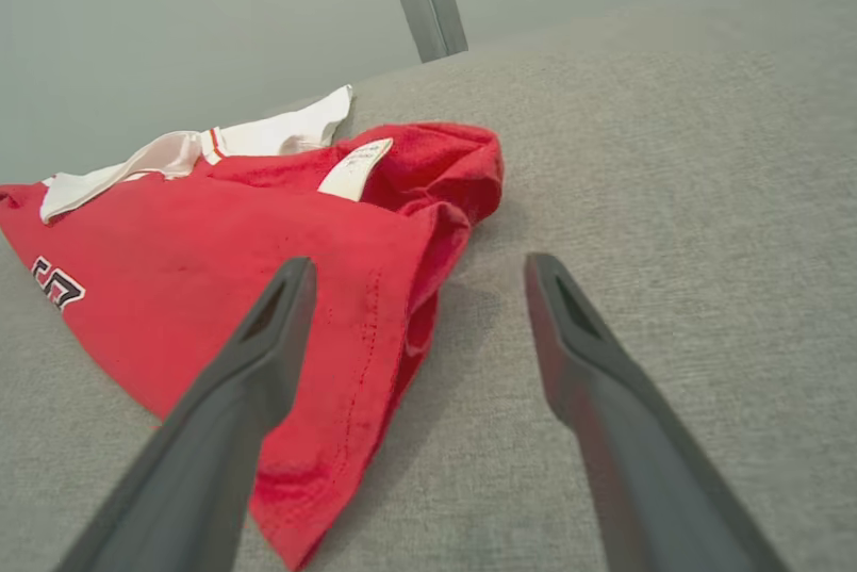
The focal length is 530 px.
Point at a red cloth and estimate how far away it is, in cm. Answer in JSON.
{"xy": [166, 255], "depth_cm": 26.4}
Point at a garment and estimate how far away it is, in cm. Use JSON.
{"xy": [294, 132], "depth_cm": 36.0}
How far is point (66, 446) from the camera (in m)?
0.231
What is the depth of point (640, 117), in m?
0.260
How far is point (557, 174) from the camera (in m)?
0.247
